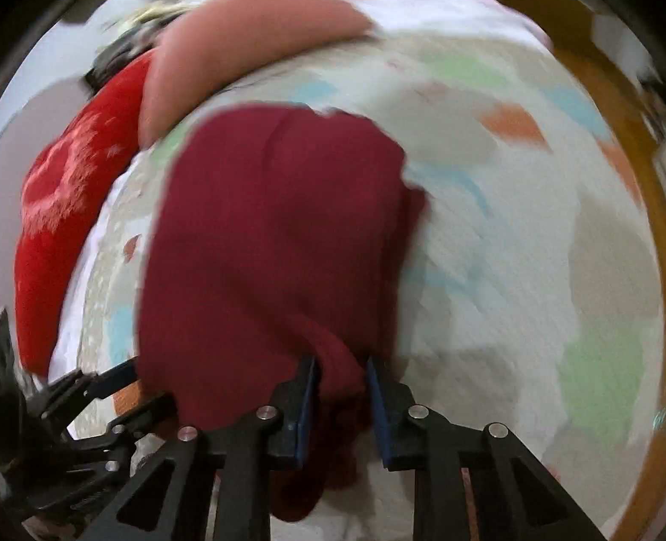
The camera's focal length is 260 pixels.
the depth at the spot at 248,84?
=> 314 mm
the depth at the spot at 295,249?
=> 131 mm
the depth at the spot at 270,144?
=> 151 mm
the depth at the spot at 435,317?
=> 150 mm
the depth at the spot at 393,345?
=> 152 mm
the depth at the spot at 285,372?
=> 123 mm
